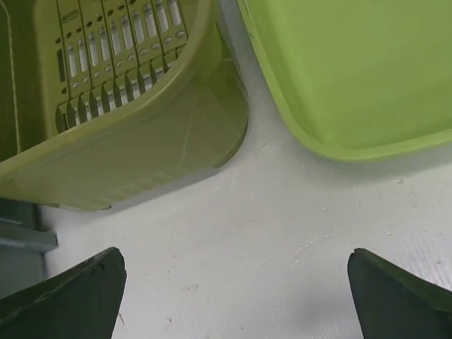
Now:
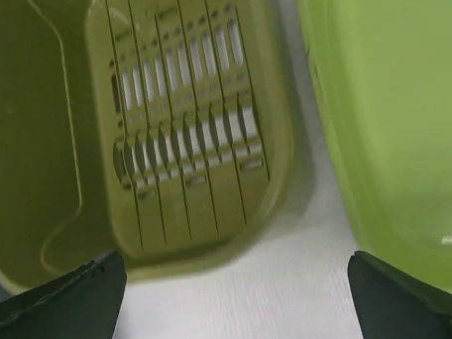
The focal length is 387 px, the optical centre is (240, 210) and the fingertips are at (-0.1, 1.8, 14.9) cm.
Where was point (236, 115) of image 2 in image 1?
[174, 62]
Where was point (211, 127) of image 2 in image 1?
[152, 76]
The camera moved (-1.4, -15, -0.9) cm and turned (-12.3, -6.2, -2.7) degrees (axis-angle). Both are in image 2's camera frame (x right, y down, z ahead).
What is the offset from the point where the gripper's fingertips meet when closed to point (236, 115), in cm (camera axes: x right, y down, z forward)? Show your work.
Match in image 1: (174, 62)
Lens distortion: small
Corrected for the turn = (174, 62) rotated by (12.3, 6.2, 2.7) degrees = (221, -43)
Parallax in y = -43 - 115 = -158 px
Pixels from centre = -43 - 210 = -253 px
Depth = (focal length × move down - pixels from centre × move ahead) / parallax = (387 × (-15) - (-253) × (-0.9)) / (-158) = (-5805 - 227.7) / (-158) = -6032.7 / (-158) = 38.2 cm
Right of the camera = (x - centre x) × depth / focal length = (236 - 240) × 38.2 / 387 = -0.4 cm
Down from the camera = (y - centre y) × depth / focal length = (115 - 210) × 38.2 / 387 = -9.4 cm
From the fingertips = (right, down, depth) - fingertips = (-0.4, -9.4, 38.2) - (-0.1, 1.8, 14.9) = (-0.3, -11.2, 23.3) cm
Between the fingers? no
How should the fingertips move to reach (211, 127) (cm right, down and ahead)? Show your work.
Match in image 1: (152, 76)
Lens distortion: small
Corrected for the turn = (152, 76) rotated by (12.3, 6.2, 2.7) degrees = (197, -26)
Parallax in y = -26 - 127 = -153 px
Pixels from centre = -26 - 210 = -236 px
Depth = (focal length × move down - pixels from centre × move ahead) / parallax = (387 × (-15) - (-236) × (-0.9)) / (-153) = (-5805 - 212.4) / (-153) = -6017.4 / (-153) = 39.3 cm
Right of the camera = (x - centre x) × depth / focal length = (211 - 240) × 39.3 / 387 = -2.9 cm
Down from the camera = (y - centre y) × depth / focal length = (127 - 210) × 39.3 / 387 = -8.4 cm
From the fingertips = (right, down, depth) - fingertips = (-2.9, -8.4, 39.3) - (-0.1, 1.8, 14.9) = (-2.8, -10.2, 24.4) cm
Between the fingers? no
